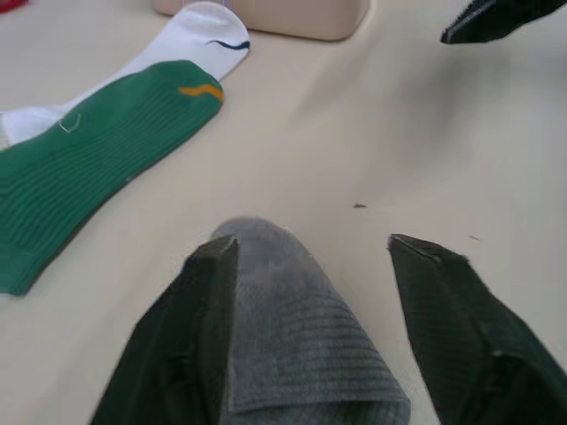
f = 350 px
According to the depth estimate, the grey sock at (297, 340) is 0.124 m from the camera.
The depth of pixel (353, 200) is 0.199 m.
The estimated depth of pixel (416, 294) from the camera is 0.084 m.
